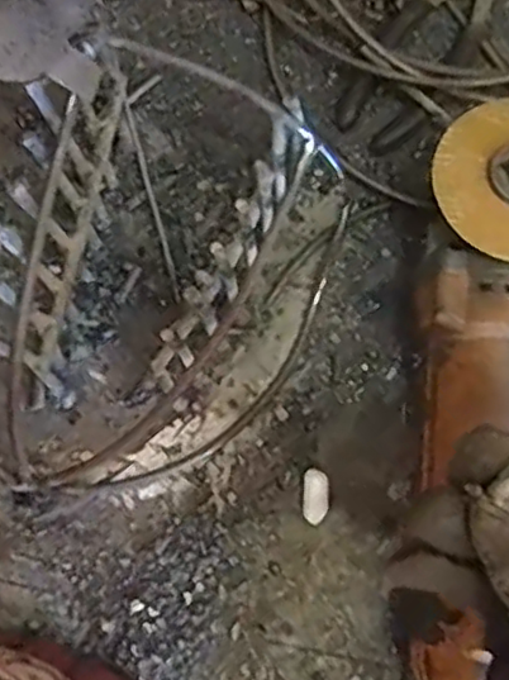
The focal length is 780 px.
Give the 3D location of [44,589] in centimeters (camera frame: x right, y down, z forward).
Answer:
(-9.6, 11.4, 36.9)

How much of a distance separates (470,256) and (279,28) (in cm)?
18.9

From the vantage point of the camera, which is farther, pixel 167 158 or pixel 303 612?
pixel 167 158

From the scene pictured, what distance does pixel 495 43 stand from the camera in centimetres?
43.1

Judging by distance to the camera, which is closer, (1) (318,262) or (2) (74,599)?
(2) (74,599)

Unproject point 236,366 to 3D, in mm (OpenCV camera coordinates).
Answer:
(-9, 13, 401)

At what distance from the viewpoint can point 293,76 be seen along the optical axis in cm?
43.4

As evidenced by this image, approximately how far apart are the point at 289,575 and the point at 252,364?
0.10 meters

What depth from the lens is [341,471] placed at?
38.9cm

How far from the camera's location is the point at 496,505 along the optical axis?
0.738ft

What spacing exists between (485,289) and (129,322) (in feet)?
0.58

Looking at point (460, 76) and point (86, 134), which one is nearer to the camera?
point (86, 134)

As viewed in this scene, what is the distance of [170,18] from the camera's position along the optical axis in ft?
1.45

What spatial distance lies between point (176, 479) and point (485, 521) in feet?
0.63

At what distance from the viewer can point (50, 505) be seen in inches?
14.91

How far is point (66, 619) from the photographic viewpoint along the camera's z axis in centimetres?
36.6

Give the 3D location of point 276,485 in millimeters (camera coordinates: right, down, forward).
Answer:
(11, 71, 387)

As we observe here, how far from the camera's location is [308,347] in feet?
1.32

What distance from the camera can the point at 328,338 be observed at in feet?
1.33

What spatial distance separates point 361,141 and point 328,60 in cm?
5.2

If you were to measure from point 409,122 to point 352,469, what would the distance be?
0.619 ft
